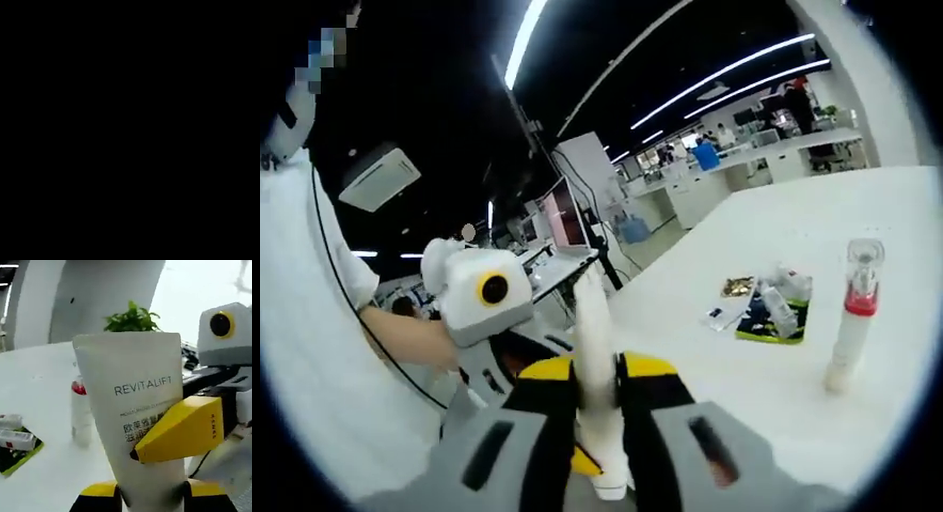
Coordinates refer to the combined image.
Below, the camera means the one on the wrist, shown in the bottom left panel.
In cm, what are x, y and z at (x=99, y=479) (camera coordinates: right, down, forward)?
(-5.0, 15.9, 24.9)

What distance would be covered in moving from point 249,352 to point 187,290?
2.409 metres

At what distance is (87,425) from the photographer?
30.3 centimetres

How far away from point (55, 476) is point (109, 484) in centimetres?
20.5

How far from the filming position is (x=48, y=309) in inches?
95.10

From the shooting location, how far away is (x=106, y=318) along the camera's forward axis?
3.387ft

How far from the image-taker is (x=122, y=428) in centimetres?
7.3

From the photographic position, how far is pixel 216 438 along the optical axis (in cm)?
7.1

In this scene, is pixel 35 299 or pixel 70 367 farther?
pixel 35 299

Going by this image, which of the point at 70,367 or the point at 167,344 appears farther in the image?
the point at 70,367

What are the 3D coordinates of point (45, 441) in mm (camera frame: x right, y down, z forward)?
(-175, 108, 303)

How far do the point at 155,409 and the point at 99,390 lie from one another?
2.8 centimetres

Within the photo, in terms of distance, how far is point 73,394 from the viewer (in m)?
0.276

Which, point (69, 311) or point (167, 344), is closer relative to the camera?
point (167, 344)

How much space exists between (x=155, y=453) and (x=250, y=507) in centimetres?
19.7

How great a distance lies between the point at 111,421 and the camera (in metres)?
0.073

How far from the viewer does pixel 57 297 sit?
9.774 feet

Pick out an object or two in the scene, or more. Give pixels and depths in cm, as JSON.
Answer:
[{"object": "white tube", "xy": [144, 480], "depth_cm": 7.8}]
